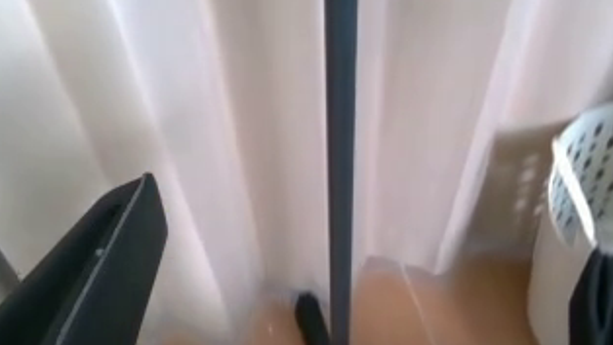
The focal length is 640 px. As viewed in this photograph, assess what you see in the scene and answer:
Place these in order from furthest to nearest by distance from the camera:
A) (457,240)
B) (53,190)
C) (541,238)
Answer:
(457,240)
(541,238)
(53,190)

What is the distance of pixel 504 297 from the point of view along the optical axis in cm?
105.6

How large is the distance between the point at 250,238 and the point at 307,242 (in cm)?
8.7

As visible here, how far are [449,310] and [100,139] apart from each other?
0.620 metres

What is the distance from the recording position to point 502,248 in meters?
1.103

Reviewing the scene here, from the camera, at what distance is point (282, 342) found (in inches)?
39.97

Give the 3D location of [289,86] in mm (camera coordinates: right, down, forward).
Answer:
(-16, -93, 709)

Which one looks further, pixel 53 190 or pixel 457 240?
pixel 457 240

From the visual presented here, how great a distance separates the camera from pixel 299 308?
104.1cm

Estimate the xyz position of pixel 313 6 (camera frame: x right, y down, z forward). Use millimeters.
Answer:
(8, -156, 620)

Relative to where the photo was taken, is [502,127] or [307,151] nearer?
[307,151]

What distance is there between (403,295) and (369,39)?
18.96 inches

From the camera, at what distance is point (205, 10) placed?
684 millimetres

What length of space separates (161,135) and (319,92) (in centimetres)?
16.9

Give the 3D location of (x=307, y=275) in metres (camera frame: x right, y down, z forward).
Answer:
(0.003, 0.161, 0.997)

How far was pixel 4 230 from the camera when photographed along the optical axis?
0.713 meters

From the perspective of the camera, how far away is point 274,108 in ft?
2.458

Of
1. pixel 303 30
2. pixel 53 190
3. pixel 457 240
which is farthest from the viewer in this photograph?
pixel 457 240

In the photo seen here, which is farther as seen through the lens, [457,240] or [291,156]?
[457,240]

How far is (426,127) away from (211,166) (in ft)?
0.924

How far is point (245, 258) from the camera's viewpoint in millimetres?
945

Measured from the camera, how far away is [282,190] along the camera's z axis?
855 mm

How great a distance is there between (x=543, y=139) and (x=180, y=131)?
526mm
